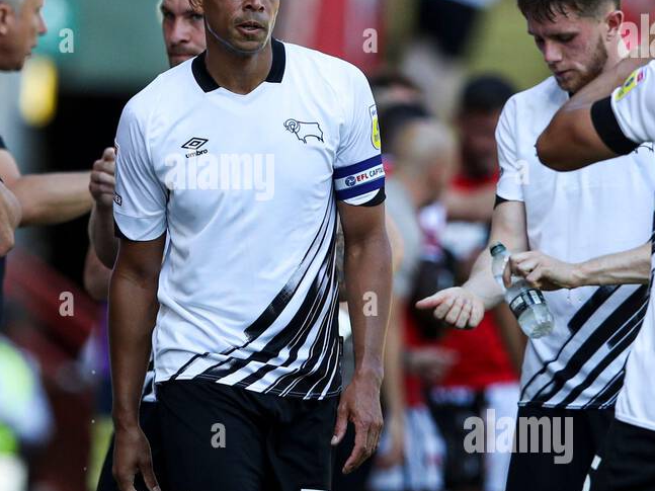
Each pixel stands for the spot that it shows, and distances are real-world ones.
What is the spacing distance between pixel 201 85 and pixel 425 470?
3.87 m

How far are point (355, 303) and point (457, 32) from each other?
9.37m

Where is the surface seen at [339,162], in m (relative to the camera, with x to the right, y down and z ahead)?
(0.04, -0.27, 5.79)

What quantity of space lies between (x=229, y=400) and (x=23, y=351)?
6586 mm

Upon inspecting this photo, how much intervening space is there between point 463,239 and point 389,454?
1391 millimetres

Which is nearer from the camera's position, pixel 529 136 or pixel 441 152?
pixel 529 136

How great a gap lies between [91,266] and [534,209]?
5.87 ft

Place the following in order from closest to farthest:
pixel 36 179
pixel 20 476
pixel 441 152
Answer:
pixel 36 179
pixel 441 152
pixel 20 476

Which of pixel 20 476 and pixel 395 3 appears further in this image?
pixel 395 3

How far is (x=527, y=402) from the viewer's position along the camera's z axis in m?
6.27

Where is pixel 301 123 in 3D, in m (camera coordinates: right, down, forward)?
(-0.08, -0.39, 5.71)

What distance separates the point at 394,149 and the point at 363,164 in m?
2.80

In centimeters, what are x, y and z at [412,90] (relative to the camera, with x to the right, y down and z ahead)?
(42, -77, 902)

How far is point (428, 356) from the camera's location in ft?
29.3

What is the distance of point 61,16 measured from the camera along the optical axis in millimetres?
14584

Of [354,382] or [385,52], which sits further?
[385,52]

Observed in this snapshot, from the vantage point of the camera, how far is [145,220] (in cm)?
574

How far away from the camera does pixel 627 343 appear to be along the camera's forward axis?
618cm

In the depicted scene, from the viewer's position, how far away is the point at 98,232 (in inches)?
263

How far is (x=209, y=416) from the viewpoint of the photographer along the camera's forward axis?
5597mm

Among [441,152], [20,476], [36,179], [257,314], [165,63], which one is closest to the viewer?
[257,314]

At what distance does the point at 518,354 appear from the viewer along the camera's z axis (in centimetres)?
739

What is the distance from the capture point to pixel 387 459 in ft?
27.6
